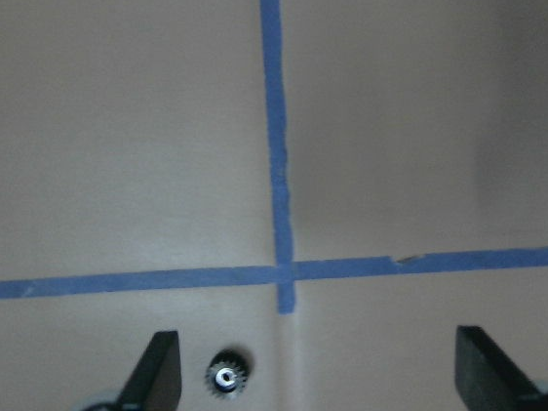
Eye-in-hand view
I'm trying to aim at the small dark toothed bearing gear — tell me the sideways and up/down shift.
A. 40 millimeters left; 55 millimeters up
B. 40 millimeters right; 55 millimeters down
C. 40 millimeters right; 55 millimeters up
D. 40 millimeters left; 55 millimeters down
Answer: D
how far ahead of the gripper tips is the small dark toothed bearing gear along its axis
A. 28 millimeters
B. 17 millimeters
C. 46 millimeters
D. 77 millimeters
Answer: D
